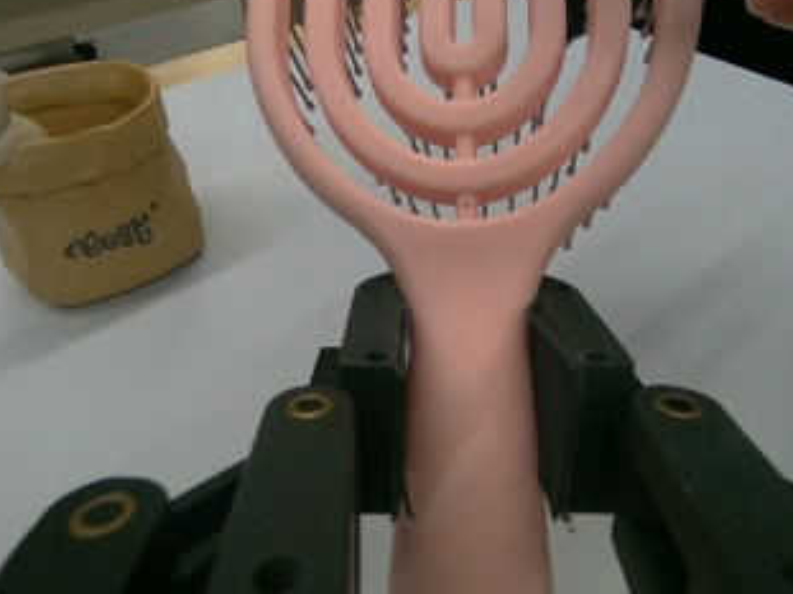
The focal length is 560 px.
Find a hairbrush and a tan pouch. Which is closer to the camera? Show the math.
Hairbrush: pixel (475, 179), depth ≈ 7.8 cm
Tan pouch: pixel (87, 200), depth ≈ 20.9 cm
Compare the depths: 7.8 < 20.9
Answer: hairbrush
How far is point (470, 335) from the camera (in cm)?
7.9
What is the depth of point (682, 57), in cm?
7.4
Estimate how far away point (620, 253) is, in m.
0.262
